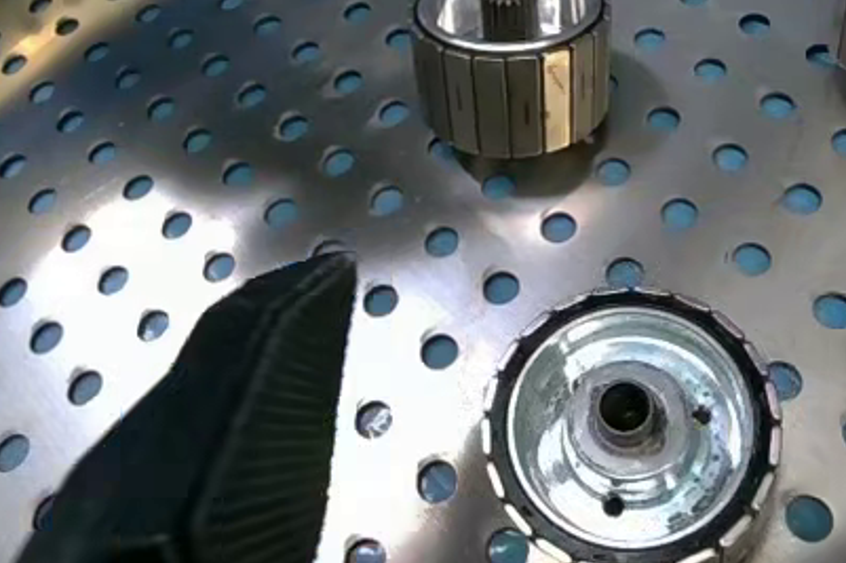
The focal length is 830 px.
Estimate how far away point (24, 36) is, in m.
0.206
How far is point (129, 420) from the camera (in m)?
0.066
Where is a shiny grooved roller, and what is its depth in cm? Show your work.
Location: (513, 34)
Opposite edges: (414, 59), (608, 59)
Size in pixels = 608 - 414 = 194 px
Actual size ≈ 3.4 cm
Distance from the camera = focal length · actual size / size in pixels = 830 · 3.4 / 194 = 14.5 cm
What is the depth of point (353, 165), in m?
0.165
